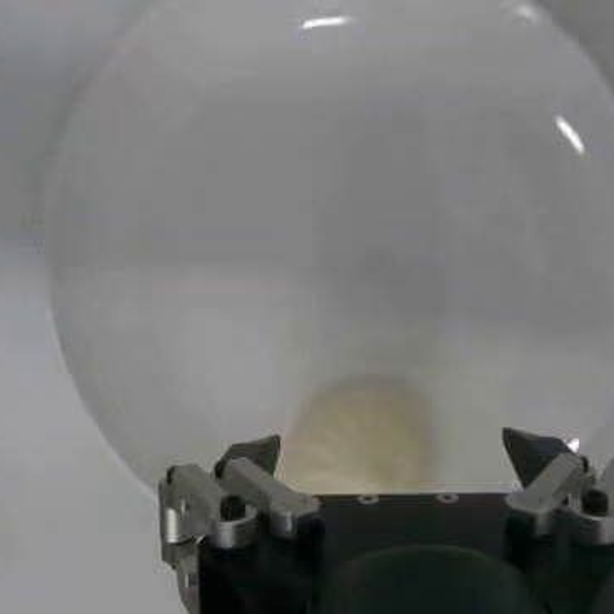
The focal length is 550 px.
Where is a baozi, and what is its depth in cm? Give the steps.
Position in the image: (361, 439)
Edges: (282, 436), (432, 436)
Apparent size = 432 - 282 = 150 px
Actual size: about 8.5 cm
Depth = focal length * actual size / apparent size = 550 * 8.5 / 150 = 31.2 cm
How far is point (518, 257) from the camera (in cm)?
30.6
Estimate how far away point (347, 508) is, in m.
0.16
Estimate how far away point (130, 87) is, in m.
0.26
